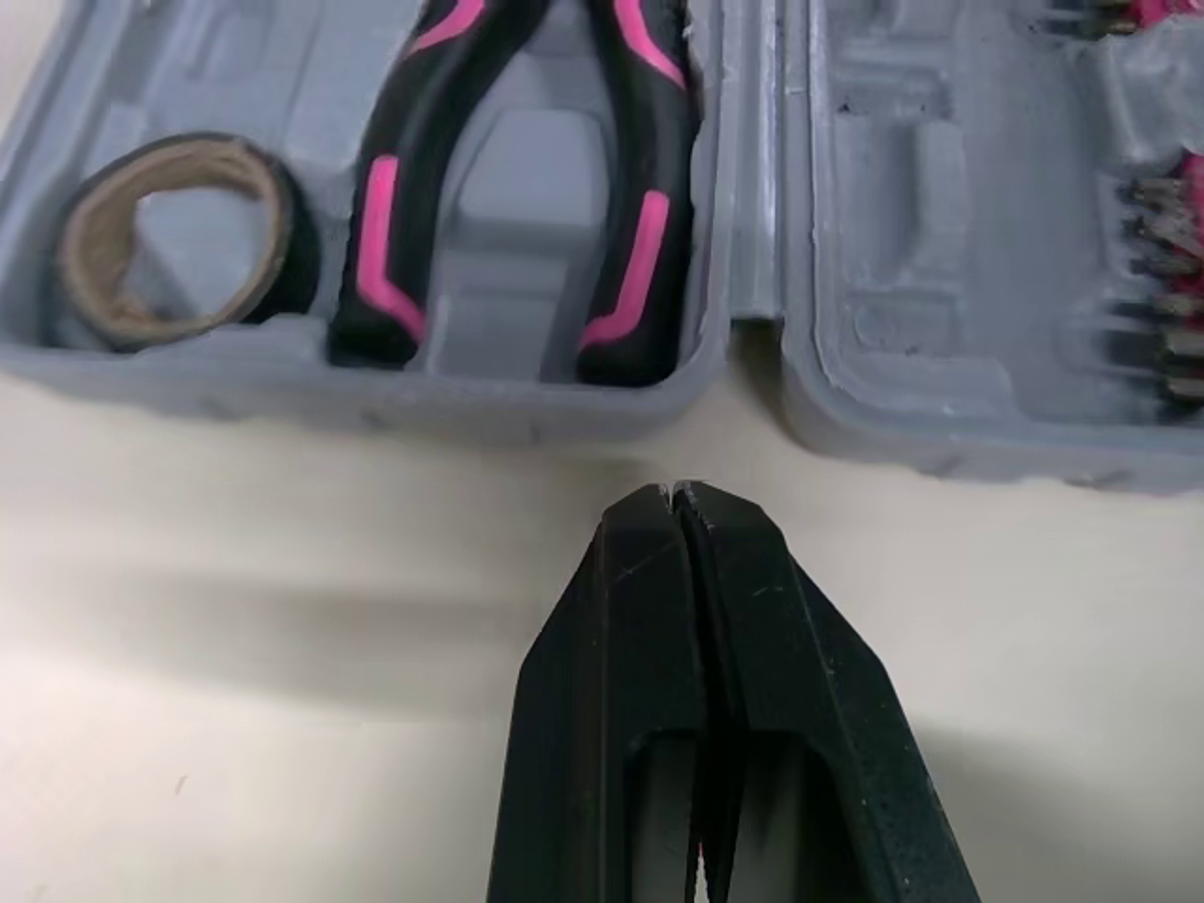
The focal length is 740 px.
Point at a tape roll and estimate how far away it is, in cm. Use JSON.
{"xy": [98, 243], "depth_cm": 12.8}
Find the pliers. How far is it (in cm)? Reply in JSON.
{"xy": [461, 46], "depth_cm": 13.3}
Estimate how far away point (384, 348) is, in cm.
11.8
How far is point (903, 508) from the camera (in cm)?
11.9
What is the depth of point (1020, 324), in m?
0.126
